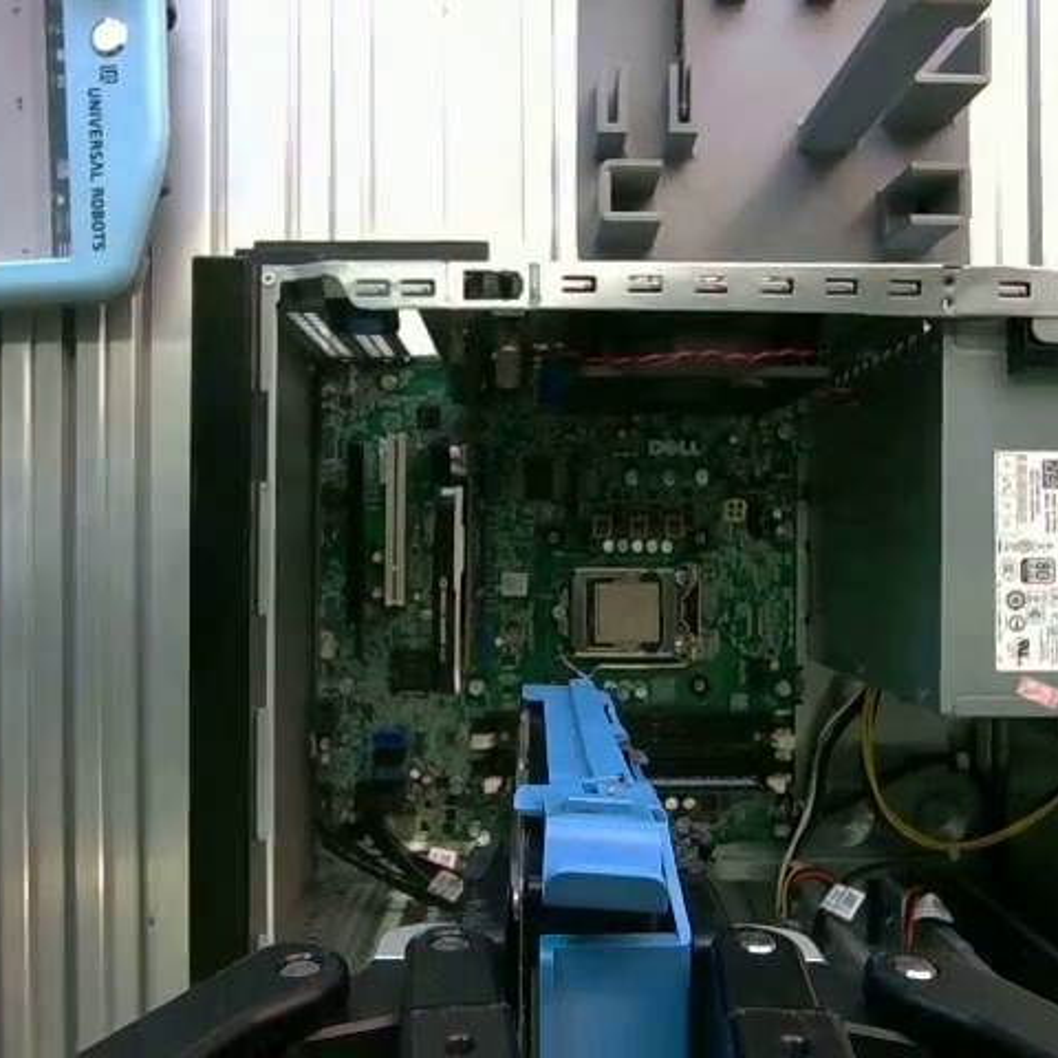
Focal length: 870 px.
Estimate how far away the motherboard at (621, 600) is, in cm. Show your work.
Actual size ≈ 24.2 cm
Endpoints: (320, 600), (796, 600)
Size in pixels = 796 - 320 = 476 px
Distance = focal length · actual size / size in pixels = 870 · 24.2 / 476 = 44.2 cm
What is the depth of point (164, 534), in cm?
45.8
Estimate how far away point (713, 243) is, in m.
0.454
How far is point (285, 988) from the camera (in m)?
0.099
